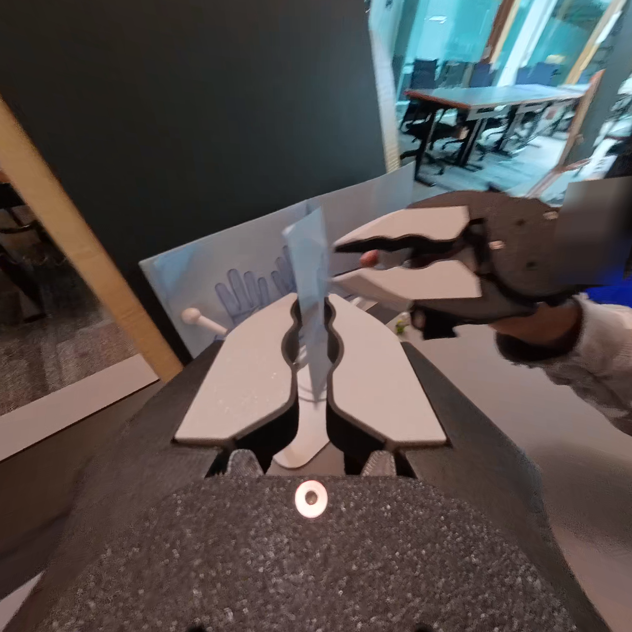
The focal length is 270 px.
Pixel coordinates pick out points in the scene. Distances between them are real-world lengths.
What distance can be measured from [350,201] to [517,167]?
4.951 m

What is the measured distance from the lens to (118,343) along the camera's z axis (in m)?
1.250

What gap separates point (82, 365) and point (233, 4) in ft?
4.766

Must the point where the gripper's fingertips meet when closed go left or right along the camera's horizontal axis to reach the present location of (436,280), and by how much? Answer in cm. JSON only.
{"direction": "right", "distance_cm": 7.9}

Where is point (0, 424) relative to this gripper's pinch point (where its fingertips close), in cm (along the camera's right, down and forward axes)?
(-38.4, 14.2, 18.1)

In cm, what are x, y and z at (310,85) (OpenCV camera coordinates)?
(-0.4, -17.3, 20.0)

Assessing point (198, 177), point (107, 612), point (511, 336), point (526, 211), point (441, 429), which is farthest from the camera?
point (511, 336)

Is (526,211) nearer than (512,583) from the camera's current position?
No

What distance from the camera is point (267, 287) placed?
0.193m

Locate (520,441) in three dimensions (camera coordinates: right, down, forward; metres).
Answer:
(0.278, 0.171, 0.361)

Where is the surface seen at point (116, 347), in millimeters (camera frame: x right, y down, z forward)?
(-932, 146, 1236)

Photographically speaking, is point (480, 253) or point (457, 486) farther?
point (480, 253)

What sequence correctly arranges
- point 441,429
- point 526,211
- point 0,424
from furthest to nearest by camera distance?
point 0,424, point 526,211, point 441,429

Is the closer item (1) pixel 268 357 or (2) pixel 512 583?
(2) pixel 512 583

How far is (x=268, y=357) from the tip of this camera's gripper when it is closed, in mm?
63

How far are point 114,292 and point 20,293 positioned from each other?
1.949 meters

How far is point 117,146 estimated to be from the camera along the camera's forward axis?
0.123 m

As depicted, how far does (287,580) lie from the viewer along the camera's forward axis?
0.130ft

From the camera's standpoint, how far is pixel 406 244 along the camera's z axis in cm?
19.0

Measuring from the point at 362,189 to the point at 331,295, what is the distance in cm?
16.8

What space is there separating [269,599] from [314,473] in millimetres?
315

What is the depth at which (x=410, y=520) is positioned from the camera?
46 millimetres

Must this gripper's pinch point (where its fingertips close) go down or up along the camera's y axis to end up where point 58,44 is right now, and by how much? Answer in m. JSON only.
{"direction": "up", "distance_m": 0.098}

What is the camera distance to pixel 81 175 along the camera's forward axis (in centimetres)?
11.6

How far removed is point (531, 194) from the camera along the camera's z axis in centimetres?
91.4

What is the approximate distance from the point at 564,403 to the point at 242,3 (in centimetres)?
59.0

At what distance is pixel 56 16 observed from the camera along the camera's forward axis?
0.103 m
